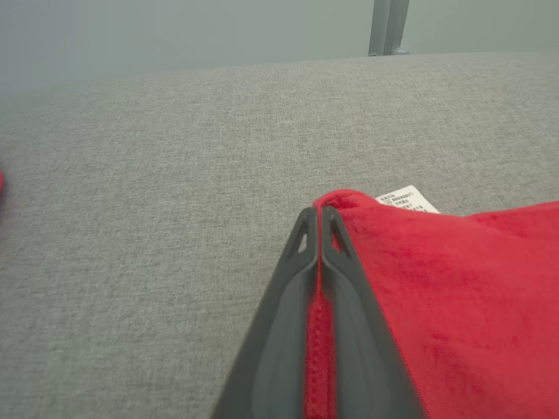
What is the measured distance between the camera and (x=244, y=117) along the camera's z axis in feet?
0.65

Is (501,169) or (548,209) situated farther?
(501,169)

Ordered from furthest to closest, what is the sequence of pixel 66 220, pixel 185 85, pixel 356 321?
pixel 185 85 → pixel 66 220 → pixel 356 321

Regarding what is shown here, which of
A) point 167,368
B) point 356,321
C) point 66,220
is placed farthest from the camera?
point 66,220

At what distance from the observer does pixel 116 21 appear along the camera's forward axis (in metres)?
0.49

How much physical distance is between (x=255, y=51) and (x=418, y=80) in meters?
0.40

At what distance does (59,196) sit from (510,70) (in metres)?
0.35

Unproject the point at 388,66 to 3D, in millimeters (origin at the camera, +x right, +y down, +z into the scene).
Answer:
(98, -129, 241)

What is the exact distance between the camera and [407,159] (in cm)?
15.6

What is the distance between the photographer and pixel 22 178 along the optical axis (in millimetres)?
183

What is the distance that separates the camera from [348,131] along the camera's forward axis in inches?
6.95

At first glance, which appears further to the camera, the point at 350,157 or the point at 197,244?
the point at 350,157

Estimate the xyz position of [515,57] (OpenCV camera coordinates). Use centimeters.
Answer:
(23.1, -15.0, 24.4)

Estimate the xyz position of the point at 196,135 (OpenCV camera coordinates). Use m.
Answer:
(-0.054, -0.048, 0.190)

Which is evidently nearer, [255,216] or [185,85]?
[255,216]

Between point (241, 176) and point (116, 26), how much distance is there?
511 mm

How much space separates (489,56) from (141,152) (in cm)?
31.8

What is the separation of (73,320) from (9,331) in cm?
2.8

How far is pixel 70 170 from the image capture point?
18.2cm

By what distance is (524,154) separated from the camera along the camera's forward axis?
149 millimetres

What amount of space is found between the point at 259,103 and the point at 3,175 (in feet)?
0.56

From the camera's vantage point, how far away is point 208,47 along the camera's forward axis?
52.0cm

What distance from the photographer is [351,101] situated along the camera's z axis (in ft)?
0.66
